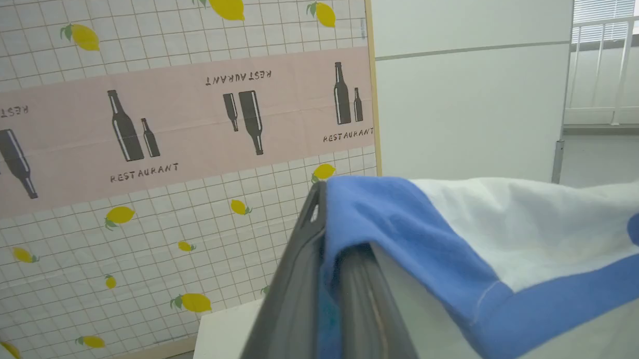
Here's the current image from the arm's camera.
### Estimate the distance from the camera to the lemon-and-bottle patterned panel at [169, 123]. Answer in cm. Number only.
67.5

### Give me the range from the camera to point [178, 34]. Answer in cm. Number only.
61.5

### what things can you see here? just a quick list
gripper, blue and white cloth, patterned panel, pale panel, white railing, window blinds

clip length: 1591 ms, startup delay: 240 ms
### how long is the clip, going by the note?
1591 ms

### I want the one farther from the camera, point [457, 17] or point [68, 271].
point [457, 17]

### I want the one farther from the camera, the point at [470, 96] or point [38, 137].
point at [470, 96]

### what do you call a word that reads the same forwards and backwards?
a palindrome

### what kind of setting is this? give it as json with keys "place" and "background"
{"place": "indoors", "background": "patterned panel beside a plain pale one"}

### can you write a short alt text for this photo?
a gripper holds up a piece of blue and white fabric in a room with a patterned panel behind it.

